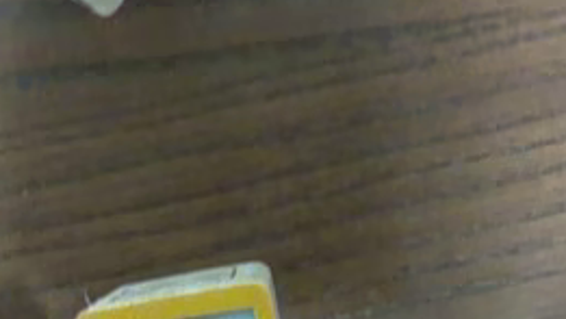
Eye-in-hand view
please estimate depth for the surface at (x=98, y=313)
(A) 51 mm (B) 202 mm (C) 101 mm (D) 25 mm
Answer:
C
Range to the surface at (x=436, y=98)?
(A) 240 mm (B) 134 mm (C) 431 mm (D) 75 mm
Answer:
B
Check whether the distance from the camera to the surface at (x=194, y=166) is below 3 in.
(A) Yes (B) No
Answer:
B
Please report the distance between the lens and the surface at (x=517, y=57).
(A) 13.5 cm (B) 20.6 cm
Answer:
A
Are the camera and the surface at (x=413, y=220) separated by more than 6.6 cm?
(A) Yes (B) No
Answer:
A
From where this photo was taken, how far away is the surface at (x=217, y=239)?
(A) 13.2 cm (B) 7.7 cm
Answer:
A
